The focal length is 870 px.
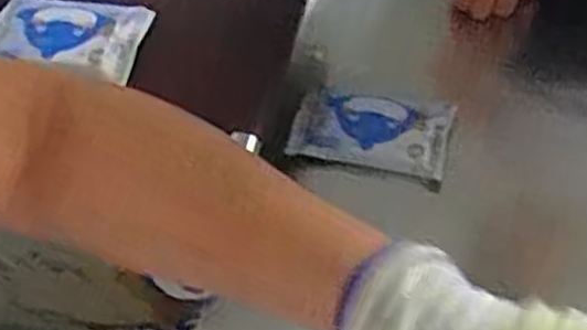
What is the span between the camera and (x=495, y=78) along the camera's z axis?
1129mm

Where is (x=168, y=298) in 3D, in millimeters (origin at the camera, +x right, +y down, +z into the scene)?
(-103, 110, 735)

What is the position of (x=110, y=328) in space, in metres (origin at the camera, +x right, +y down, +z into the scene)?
(-0.173, 0.155, 0.854)

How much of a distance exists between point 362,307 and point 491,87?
878mm

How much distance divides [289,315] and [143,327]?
49.8 cm

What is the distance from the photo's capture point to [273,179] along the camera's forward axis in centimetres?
36.5

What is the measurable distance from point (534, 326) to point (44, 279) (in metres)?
0.555

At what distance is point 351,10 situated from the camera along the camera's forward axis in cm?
100.5

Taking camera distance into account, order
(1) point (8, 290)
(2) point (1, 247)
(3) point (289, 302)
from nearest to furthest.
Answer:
(3) point (289, 302) < (2) point (1, 247) < (1) point (8, 290)

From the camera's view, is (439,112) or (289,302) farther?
(439,112)

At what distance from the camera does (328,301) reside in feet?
1.106

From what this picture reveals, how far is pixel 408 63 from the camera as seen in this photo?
3.363ft

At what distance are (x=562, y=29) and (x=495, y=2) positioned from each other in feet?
0.538

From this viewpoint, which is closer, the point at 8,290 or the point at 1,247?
the point at 1,247

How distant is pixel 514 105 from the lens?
3.806ft

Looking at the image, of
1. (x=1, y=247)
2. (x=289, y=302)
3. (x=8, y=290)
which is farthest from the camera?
(x=8, y=290)

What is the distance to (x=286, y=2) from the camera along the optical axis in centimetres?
80.6

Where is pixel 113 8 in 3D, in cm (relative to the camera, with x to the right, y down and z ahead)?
(-15.5, -13.6, 76.4)

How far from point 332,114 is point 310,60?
133mm

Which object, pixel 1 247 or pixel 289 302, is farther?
pixel 1 247

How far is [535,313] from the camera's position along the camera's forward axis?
0.304 meters

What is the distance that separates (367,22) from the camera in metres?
1.007

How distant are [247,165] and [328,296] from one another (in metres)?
0.069
